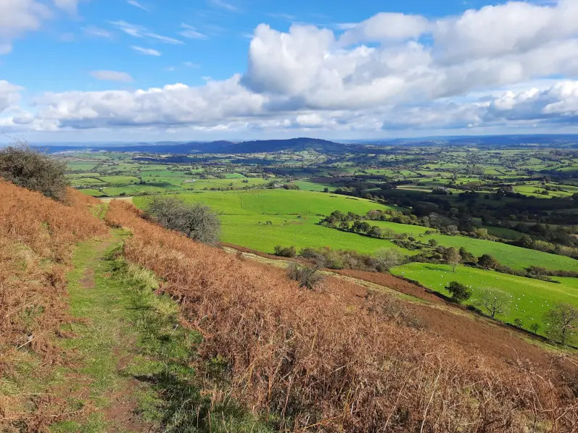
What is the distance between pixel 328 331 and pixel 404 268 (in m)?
64.3

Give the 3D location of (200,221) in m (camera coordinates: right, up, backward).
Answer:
(-10.06, -0.62, -35.12)

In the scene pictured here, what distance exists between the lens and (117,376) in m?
6.70

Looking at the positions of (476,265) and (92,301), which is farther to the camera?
(476,265)

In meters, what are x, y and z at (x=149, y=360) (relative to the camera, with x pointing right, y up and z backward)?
(-3.37, -3.49, -7.44)

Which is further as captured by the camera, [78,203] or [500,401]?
[78,203]

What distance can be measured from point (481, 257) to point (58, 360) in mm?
87671

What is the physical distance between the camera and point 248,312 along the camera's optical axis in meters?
9.09

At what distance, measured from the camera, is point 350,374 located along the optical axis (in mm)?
6555

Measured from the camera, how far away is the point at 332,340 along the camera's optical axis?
25.0ft

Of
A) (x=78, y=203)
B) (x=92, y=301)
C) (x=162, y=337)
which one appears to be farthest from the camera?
(x=78, y=203)

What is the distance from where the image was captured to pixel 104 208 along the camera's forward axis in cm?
3334

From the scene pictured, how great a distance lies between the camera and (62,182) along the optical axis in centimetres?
2669

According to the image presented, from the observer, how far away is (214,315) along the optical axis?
9.59 meters

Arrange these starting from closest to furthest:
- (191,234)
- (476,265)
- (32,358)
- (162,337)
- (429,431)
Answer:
1. (429,431)
2. (32,358)
3. (162,337)
4. (191,234)
5. (476,265)

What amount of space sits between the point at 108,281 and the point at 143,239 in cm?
691

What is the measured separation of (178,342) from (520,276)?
273ft

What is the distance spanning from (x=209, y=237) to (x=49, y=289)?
25.5 meters

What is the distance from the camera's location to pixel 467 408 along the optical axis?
19.9 ft

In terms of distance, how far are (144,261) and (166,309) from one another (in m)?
4.97

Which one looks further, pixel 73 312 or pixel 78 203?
pixel 78 203

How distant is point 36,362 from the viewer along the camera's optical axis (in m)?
6.49

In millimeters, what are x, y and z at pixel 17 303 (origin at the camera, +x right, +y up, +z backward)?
(-6983, -2250, -7953)
